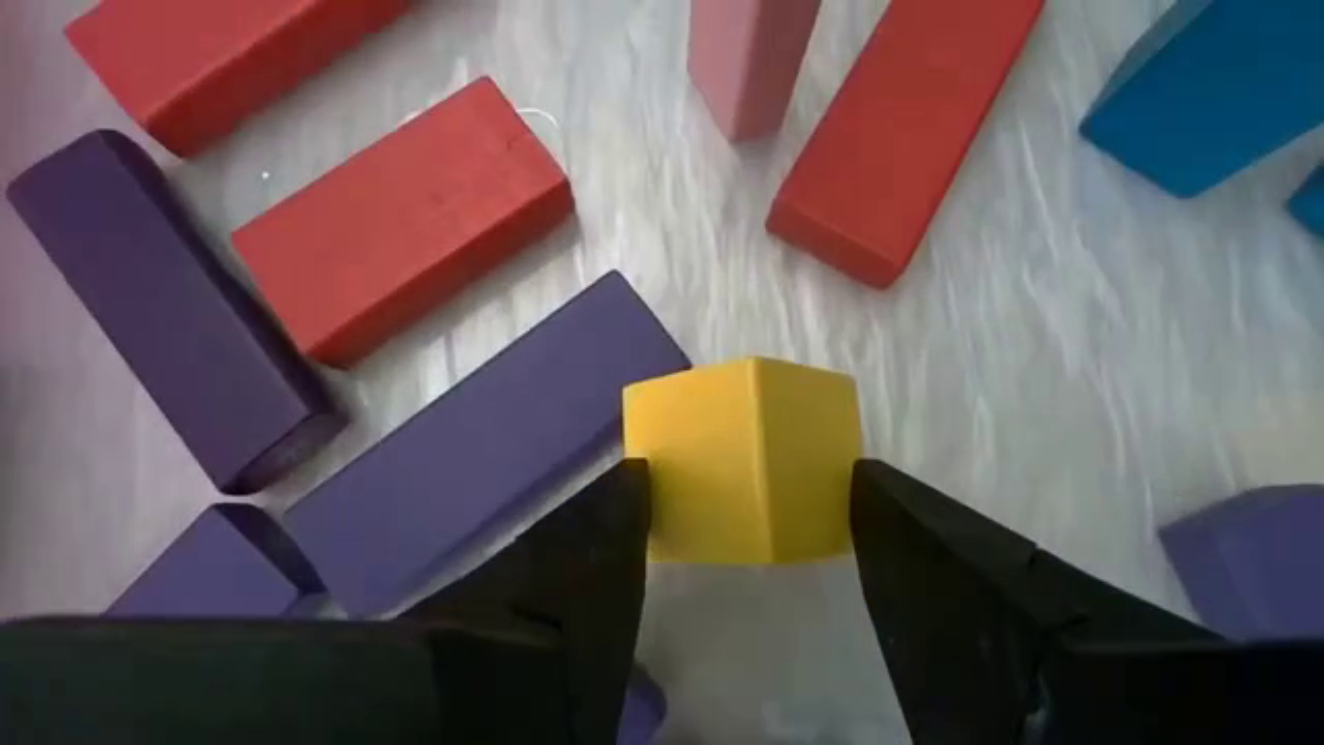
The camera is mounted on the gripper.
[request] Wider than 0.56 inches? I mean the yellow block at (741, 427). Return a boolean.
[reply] True
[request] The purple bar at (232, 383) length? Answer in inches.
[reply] Approximately 2.6 inches.
